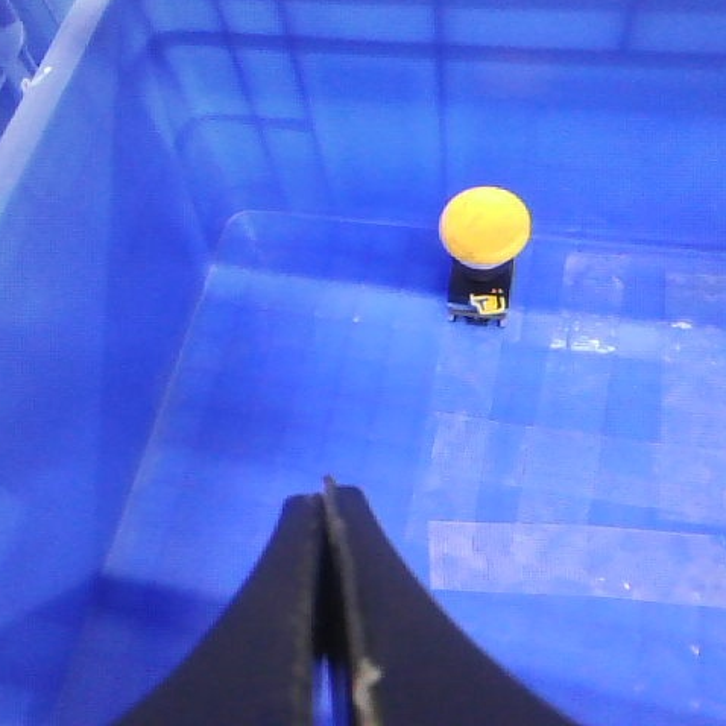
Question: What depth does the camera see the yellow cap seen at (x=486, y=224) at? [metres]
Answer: 0.323 metres

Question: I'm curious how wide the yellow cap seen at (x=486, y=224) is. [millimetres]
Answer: 38 millimetres

